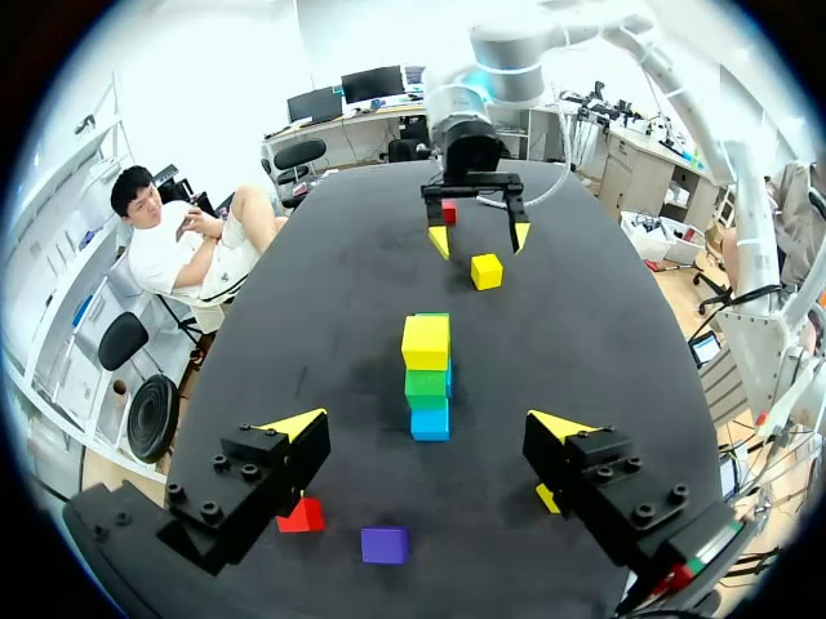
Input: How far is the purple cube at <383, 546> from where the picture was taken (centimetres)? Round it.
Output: That's 14 cm.
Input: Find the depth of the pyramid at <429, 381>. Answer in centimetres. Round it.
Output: I'd estimate 20 cm.
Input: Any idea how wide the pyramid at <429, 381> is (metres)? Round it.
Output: It's about 0.04 m across.
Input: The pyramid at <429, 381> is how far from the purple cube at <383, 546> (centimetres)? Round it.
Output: Just about 14 cm.
